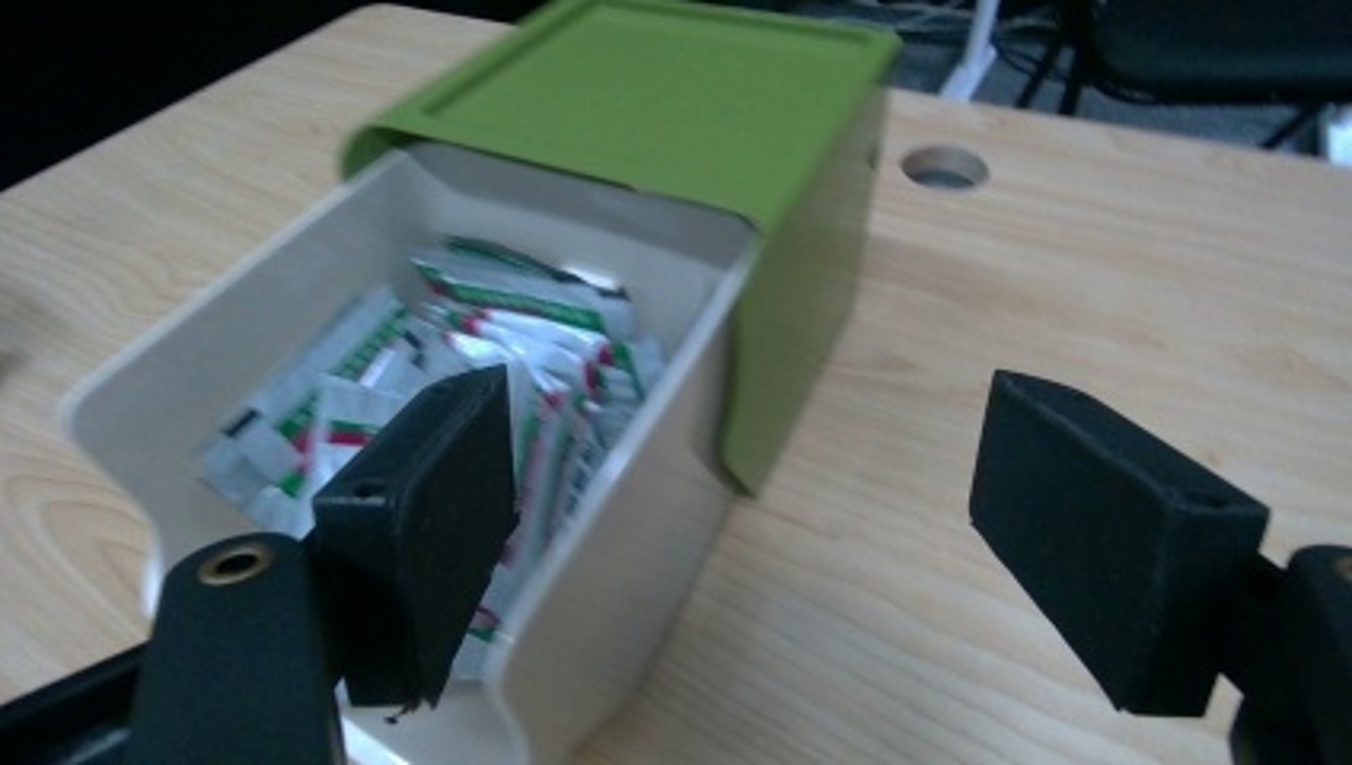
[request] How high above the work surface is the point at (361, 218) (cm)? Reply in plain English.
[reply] Its height is 10.6 cm.
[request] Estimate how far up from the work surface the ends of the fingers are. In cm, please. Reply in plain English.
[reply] I'd estimate 14.3 cm.
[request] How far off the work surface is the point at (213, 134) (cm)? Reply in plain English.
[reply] It's 0.0 cm up.
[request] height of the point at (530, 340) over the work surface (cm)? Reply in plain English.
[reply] It's 7.5 cm up.
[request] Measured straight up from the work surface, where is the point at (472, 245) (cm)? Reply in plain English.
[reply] It's 8.9 cm up.
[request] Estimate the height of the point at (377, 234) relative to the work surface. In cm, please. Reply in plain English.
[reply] It's 9.9 cm up.
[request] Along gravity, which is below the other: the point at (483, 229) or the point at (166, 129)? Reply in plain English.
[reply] The point at (166, 129) is lower.
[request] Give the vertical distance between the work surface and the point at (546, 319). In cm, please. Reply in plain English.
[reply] Its height is 7.6 cm.
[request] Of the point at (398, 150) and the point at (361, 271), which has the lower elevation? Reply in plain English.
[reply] The point at (361, 271) is lower.
